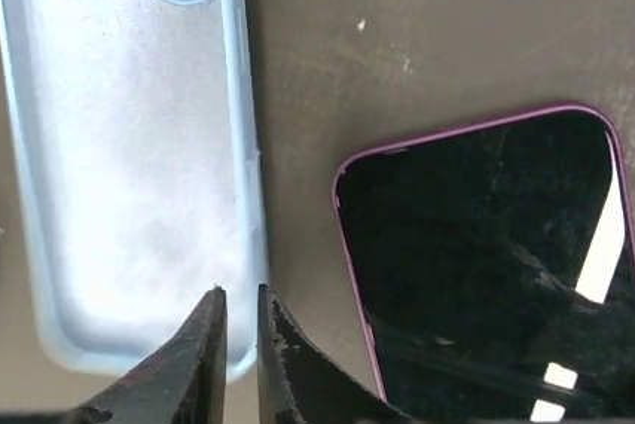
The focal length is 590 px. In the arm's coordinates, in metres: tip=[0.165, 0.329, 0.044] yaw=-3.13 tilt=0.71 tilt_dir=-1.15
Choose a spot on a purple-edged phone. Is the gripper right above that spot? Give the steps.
Purple-edged phone: pixel (490, 237)
Where the gripper would land: (276, 268)
Offset right in the picture: about 0.059 m
Offset up in the picture: about 0.016 m
Picture right, in the arm's axes = (cos(yaw), sin(yaw)) = (cos(-3.13), sin(-3.13)) = (-1.000, -0.012)
Picture up, in the arm's axes = (-sin(yaw), cos(yaw)) = (0.012, -1.000)
Move = offset right * picture right + offset up * picture up = 0.059 * (-1.000, -0.012) + 0.016 * (0.012, -1.000) = (-0.059, -0.017) m
Target = tip + move = (0.165, 0.329) + (-0.059, -0.017) = (0.106, 0.312) m
Distance to move = sqrt((-0.059)^2 + (-0.017)^2) = 0.061 m
Lined up (within 0.02 m)? 0.061 >= 0.02, so no
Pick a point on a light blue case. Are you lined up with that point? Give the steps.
Light blue case: pixel (127, 69)
Where the gripper would land: (276, 268)
Offset right in the picture: about -0.047 m
Offset up in the picture: about 0.059 m
Picture right, in the arm's axes = (cos(yaw), sin(yaw)) = (cos(-3.13), sin(-3.13)) = (-1.000, -0.012)
Picture up, in the arm's axes = (-sin(yaw), cos(yaw)) = (0.012, -1.000)
Move = offset right * picture right + offset up * picture up = -0.047 * (-1.000, -0.012) + 0.059 * (0.012, -1.000) = (0.048, -0.058) m
Target = tip + move = (0.165, 0.329) + (0.048, -0.058) = (0.213, 0.271) m
Distance to move = sqrt(0.048^2 + (-0.058)^2) = 0.075 m
Lined up (within 0.02 m)? 0.075 >= 0.02, so no
